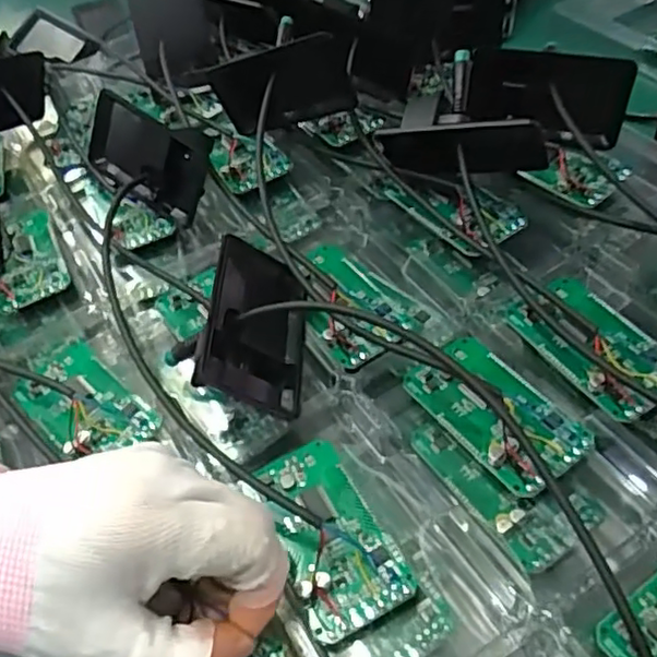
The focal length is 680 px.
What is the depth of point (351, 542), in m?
0.251
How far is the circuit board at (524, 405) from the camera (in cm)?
27.7
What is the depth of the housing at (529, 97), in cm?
36.8
